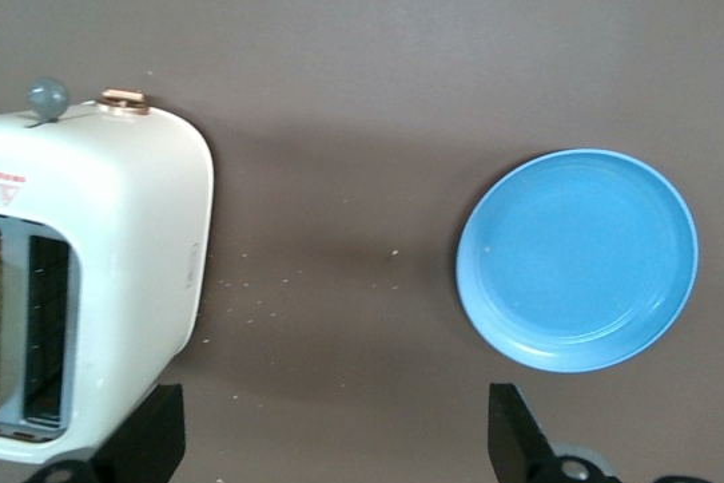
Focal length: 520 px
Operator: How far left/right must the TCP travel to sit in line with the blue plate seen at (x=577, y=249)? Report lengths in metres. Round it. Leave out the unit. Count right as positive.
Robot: +0.19
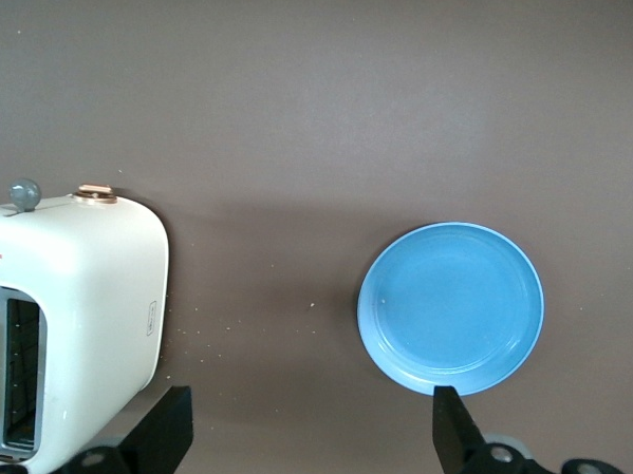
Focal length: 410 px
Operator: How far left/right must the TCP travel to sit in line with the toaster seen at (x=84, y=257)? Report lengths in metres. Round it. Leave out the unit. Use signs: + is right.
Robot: -0.19
